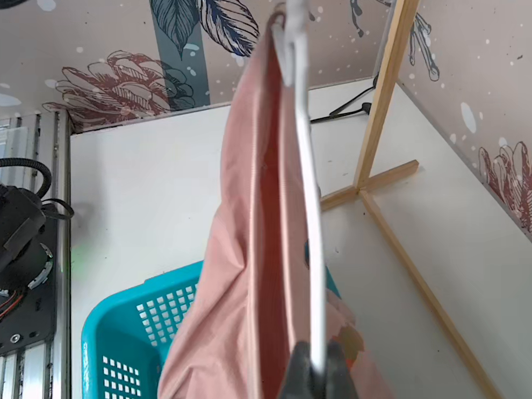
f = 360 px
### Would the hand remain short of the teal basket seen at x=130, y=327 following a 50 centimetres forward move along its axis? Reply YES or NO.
NO.

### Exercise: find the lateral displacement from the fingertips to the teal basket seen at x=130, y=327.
Close to 21.0 centimetres left.

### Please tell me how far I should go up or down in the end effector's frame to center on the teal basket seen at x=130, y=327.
Go 26.2 centimetres down.

